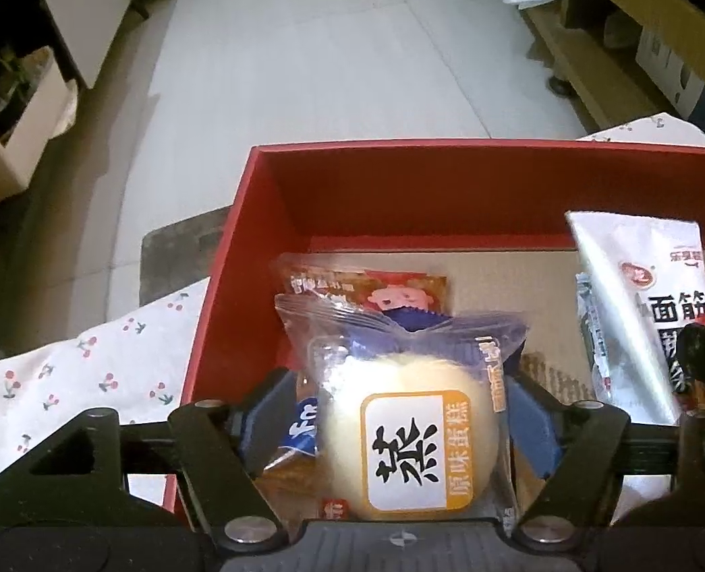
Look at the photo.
How far off is the spot at <513, 145> from whoever took this picture?
=> In camera coordinates, the spot at <513, 145> has a depth of 20.6 cm.
Point to an orange packet, then give the depth in cm.
=> <363, 292>, 22.6 cm
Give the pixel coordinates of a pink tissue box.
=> I can't tell, because I don't see any pink tissue box.
Is there a red box in view? Answer yes or no.
=> Yes
Depth order question: does the spot at <627, 220> come after the spot at <557, 213> going away from the camera? Answer yes or no.
=> No
Estimate depth: the cherry-print cloth at <67, 383>.
=> The distance from the camera to the cherry-print cloth at <67, 383> is 24.5 cm.
